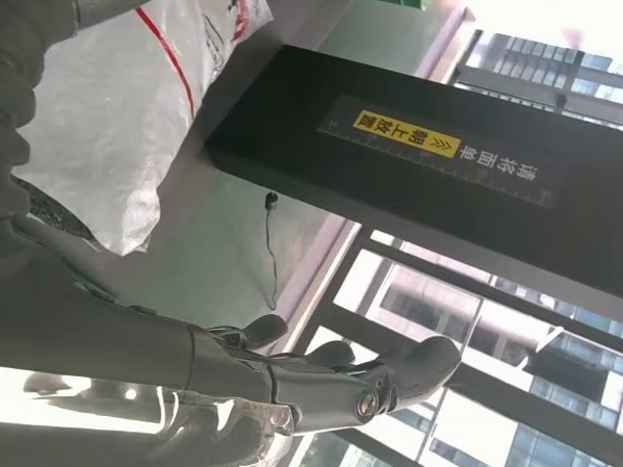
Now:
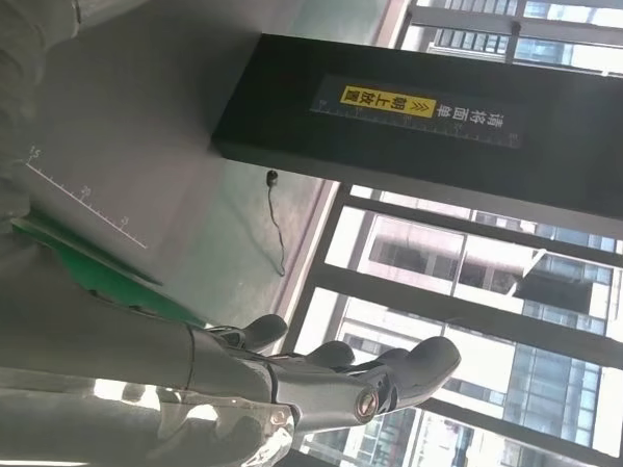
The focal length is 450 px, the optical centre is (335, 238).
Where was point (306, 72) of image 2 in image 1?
[322, 89]
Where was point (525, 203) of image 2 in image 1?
[543, 271]
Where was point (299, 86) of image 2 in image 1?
[311, 103]
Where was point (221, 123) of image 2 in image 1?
[217, 130]
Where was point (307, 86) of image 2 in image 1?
[320, 105]
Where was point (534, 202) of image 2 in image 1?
[554, 272]
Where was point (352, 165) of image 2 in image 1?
[352, 198]
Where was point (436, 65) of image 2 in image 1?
[468, 102]
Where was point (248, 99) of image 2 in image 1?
[254, 109]
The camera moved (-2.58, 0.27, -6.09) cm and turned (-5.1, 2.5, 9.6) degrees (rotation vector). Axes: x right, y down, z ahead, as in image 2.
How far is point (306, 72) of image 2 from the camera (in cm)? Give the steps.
Same point in image 1: (322, 89)
Lens distortion: small
With the camera's turn undone = (322, 89) rotated by (5.1, -2.5, -9.6) degrees = (273, 49)
Disparity in x = 273 − 306 = -33 px
Pixels from centre = 273 − 335 = -62 px
Depth = (focal length × move right − pixels from centre × move ahead) ÷ disparity = (450 × (-2.58) − (-62) × (-6.09)) ÷ (-33) = (-1161 − 377.58) ÷ (-33) = -1538.58 ÷ (-33) = 46.6 cm
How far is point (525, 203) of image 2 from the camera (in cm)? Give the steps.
Same point in image 1: (543, 271)
Lens distortion: small
With the camera's turn undone = (543, 271) rotated by (5.1, -2.5, -9.6) degrees = (519, 198)
Disparity in x = 519 − 525 = -6 px, too small to triangulate
Depth by eye ≈ 38.1 cm
